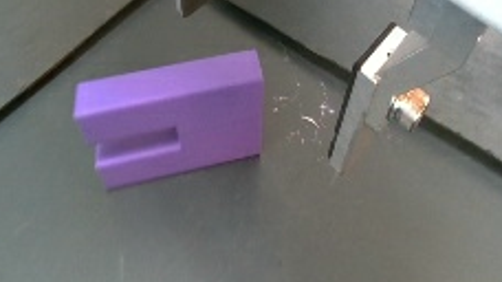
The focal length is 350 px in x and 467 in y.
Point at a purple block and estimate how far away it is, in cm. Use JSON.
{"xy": [146, 124], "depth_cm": 18.5}
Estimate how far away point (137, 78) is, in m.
0.188
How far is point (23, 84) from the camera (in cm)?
24.9
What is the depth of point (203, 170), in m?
0.222
